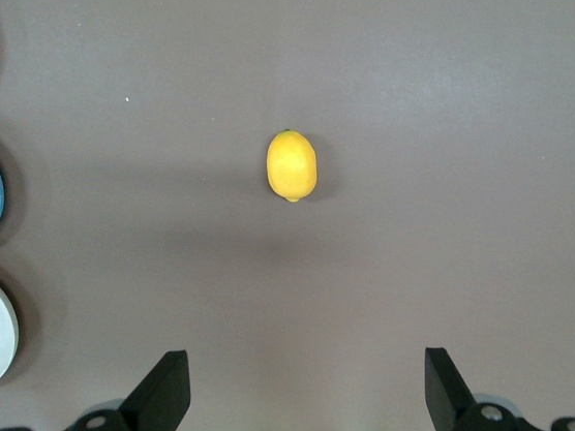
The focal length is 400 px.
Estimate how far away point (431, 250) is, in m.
0.564
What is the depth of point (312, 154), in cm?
50.5
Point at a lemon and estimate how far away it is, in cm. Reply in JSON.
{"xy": [291, 156], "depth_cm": 48.8}
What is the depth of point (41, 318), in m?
0.614
